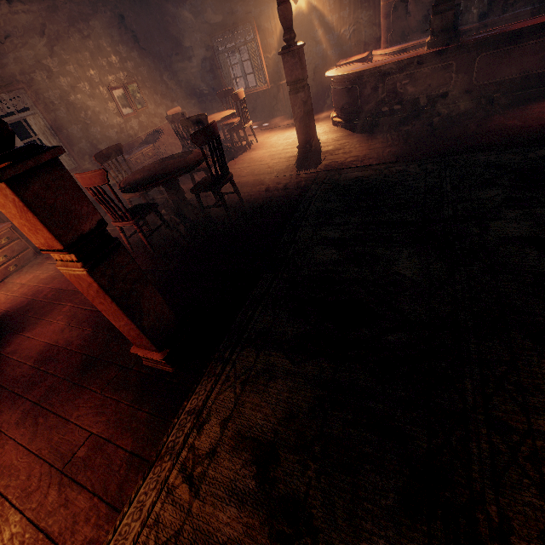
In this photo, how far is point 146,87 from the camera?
7570 mm

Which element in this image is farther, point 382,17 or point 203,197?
point 382,17

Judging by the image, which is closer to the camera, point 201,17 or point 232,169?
point 232,169

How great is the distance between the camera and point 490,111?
4441 mm

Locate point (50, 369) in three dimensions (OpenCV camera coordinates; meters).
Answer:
(-2.11, 0.92, 2.59)

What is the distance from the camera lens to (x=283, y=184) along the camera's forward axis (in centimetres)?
448

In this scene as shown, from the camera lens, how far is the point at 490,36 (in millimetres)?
4113

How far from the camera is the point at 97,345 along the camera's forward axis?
2.69m

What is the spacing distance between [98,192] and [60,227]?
2.27 m

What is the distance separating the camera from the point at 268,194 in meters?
4.33

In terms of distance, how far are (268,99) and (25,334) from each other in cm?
863

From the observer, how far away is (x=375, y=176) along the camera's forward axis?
12.2 ft

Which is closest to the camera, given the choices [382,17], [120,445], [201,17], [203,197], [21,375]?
[120,445]

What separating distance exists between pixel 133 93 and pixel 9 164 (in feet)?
25.2

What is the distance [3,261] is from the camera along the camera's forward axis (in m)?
4.56

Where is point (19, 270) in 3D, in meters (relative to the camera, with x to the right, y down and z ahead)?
(-4.41, -0.04, 4.75)

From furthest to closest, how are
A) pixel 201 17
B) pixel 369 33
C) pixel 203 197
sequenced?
1. pixel 201 17
2. pixel 369 33
3. pixel 203 197

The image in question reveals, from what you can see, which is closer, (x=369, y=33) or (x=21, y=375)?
(x=21, y=375)

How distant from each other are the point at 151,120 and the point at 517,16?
8.55m

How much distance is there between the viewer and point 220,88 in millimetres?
8891

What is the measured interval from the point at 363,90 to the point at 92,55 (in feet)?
20.2

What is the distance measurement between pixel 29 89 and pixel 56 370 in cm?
579

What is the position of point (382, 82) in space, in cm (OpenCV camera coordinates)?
(203, -351, 502)
